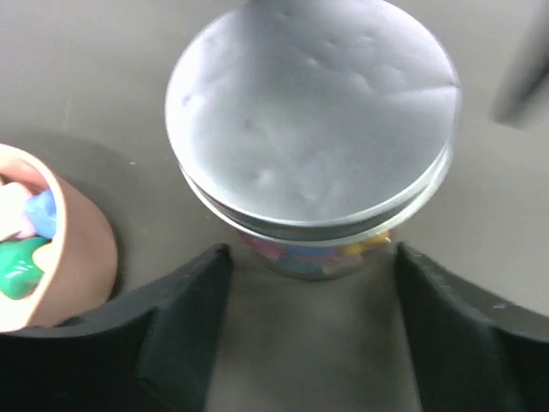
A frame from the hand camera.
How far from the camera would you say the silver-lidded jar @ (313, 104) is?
About 0.098 metres
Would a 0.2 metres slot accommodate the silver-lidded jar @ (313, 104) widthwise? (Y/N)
Y
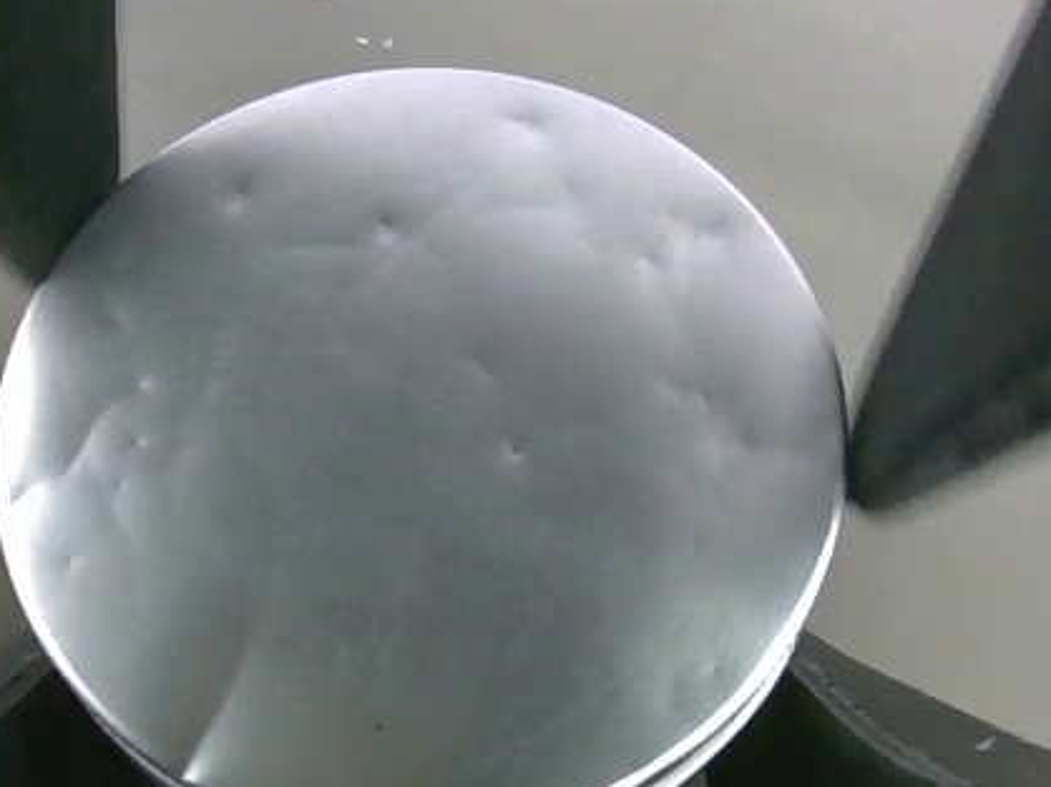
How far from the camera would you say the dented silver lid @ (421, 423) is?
About 0.088 metres
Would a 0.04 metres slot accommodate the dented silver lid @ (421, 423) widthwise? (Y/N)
N
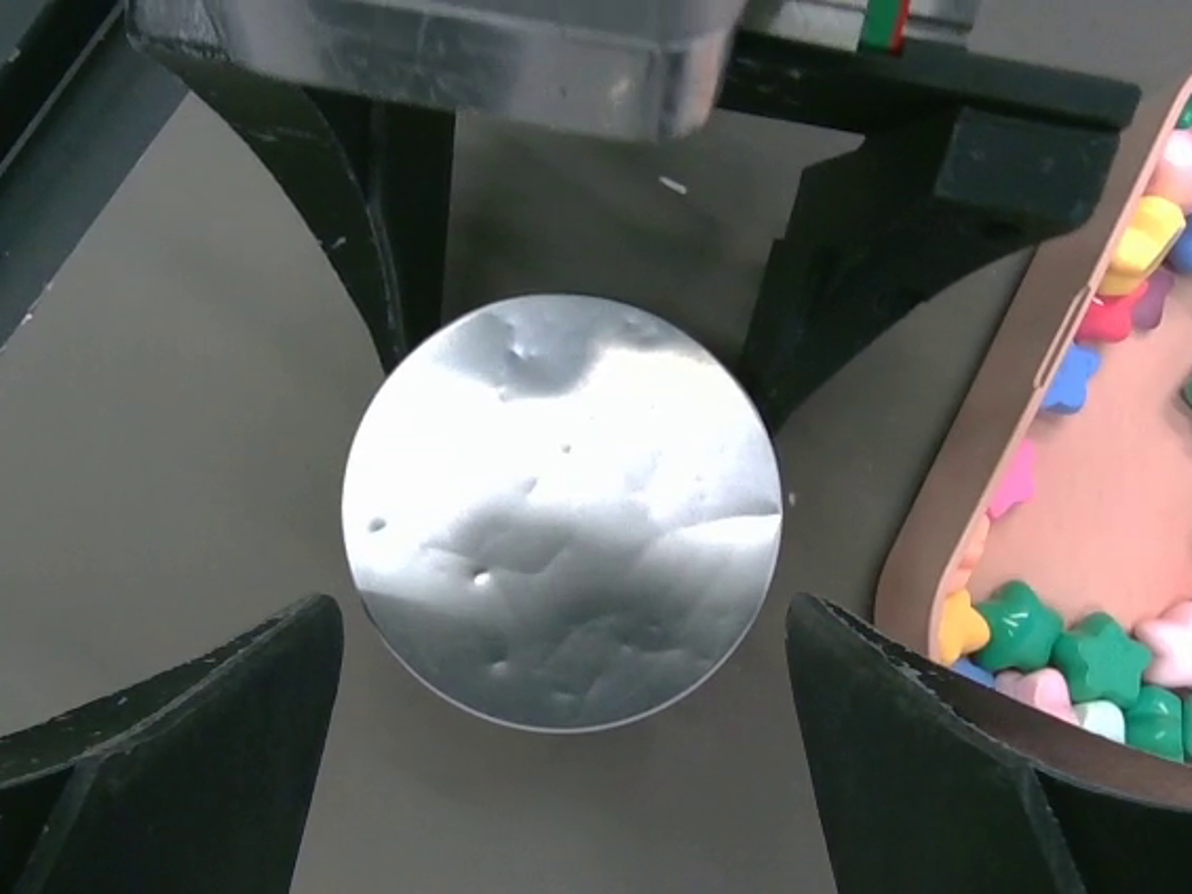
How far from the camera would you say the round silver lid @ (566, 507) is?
About 0.152 metres
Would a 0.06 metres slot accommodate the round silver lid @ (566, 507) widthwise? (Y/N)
N
